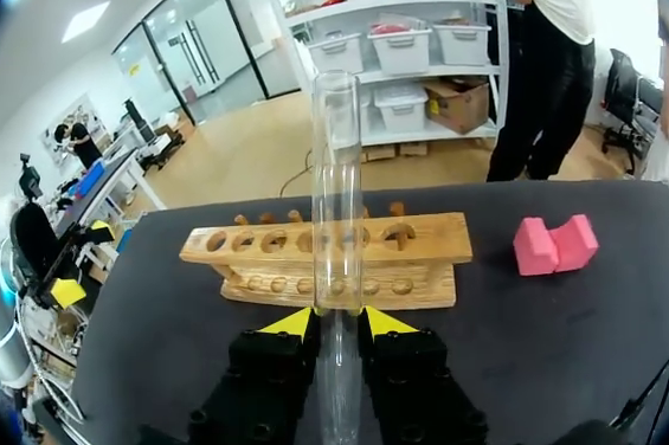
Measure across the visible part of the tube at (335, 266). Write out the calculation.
Actual size ≈ 2.0 cm
Edges: (314, 266), (361, 266)
Size in pixels = 361 - 314 = 47 px
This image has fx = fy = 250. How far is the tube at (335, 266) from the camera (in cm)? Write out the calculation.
Depth = focal length · actual size / size in pixels = 250 · 2.0 / 47 = 10.6 cm
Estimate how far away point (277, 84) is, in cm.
302.2
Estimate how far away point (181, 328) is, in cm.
23.6
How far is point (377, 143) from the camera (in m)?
1.492
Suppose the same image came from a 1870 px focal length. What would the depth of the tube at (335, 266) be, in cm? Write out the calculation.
Depth = focal length · actual size / size in pixels = 1870 · 2.0 / 47 = 79.6 cm
